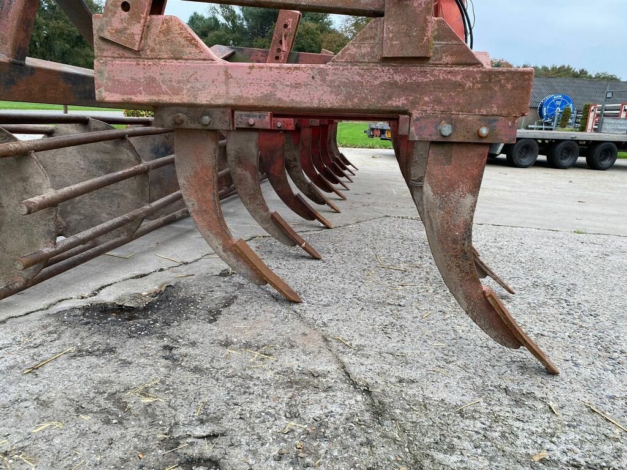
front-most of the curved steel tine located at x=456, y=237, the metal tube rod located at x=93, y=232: curved steel tine
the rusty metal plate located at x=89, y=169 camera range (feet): 6.4
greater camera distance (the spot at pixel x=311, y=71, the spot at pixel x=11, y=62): spot at pixel x=11, y=62
